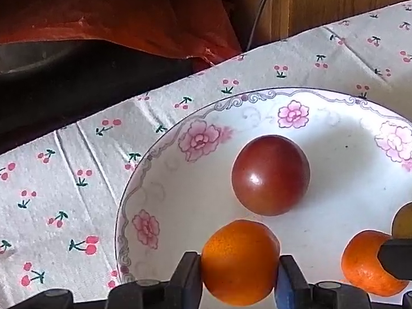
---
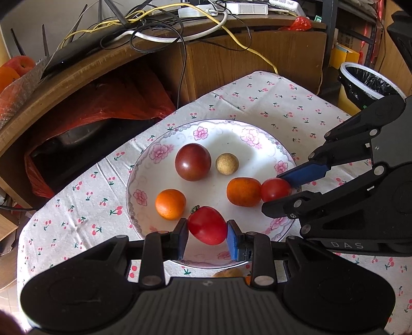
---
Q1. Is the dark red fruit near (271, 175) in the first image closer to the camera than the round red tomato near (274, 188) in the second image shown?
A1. Nope.

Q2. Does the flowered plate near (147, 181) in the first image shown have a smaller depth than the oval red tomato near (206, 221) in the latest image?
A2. Nope.

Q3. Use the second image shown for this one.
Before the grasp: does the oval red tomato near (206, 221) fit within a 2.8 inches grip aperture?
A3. Yep.

